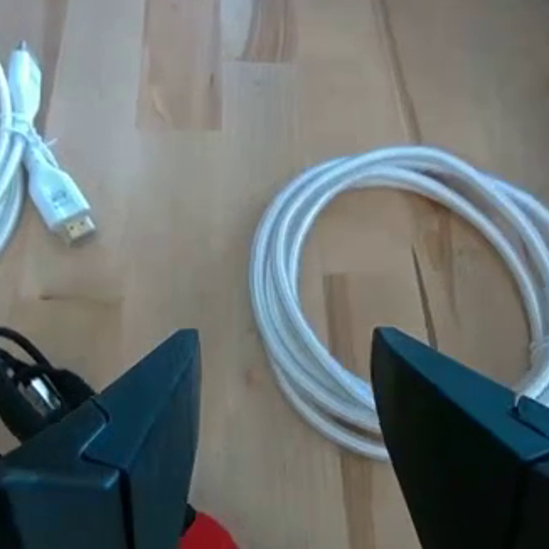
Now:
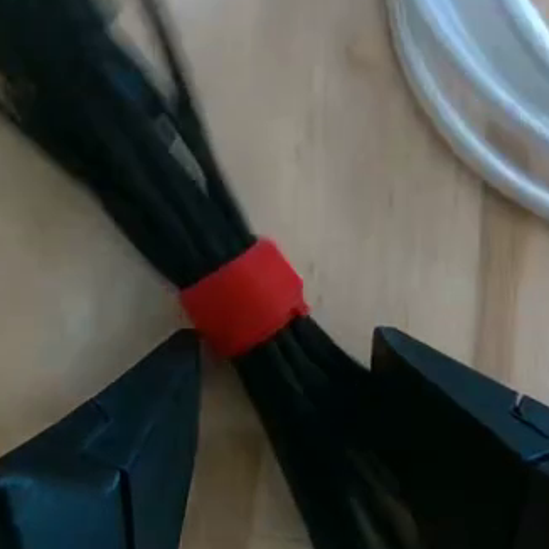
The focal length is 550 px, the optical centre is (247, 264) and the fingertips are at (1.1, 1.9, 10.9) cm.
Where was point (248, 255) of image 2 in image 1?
[194, 525]
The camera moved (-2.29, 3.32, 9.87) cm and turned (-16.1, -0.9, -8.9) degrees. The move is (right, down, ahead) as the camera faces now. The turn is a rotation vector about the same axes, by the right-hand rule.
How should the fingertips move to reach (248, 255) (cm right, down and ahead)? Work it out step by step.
In image 1: (194, 525)
Lens distortion: small
With the camera's turn undone = (194, 525) rotated by (16.1, 0.9, 8.9) degrees = (182, 345)
Disparity in y = 345 - 255 = 90 px
Pixels from centre = 345 - 264 = 81 px
Depth = (focal length × move down - pixels from centre × move ahead) / disparity = (550 × 3.32 - 81 × 9.87) / 90 = (1826 - 799.47) / 90 = 1026.53 / 90 = 11.4 cm
Right of the camera = (x - centre x) × depth / focal length = (248 - 247) × 11.4 / 550 = 0.0 cm
Down from the camera = (y - centre y) × depth / focal length = (255 - 264) × 11.4 / 550 = -0.2 cm
Offset = (right, down, depth) - fingertips = (0.0, -0.2, 11.4) - (1.1, 1.9, 10.9) = (-1.1, -2.1, 0.5) cm
If I closed now, would that point be between the fingertips? maybe
